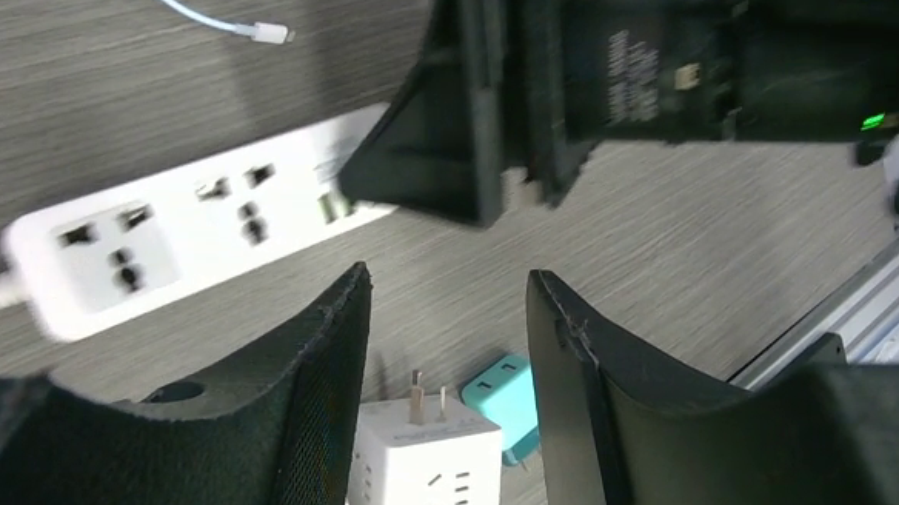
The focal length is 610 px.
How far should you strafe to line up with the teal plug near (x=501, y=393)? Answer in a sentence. Measured left/right from the fingertips, the teal plug near (x=501, y=393) sits 2.2 cm to the right.
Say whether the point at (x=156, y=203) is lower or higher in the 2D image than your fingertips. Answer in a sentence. In the 2D image, the point at (x=156, y=203) appears higher than the fingertips.
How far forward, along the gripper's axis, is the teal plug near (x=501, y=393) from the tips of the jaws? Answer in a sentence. The gripper's remaining advance to be level with the teal plug near (x=501, y=393) is 4.7 cm.
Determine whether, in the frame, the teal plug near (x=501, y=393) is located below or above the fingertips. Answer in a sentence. In the frame, the teal plug near (x=501, y=393) is below the fingertips.
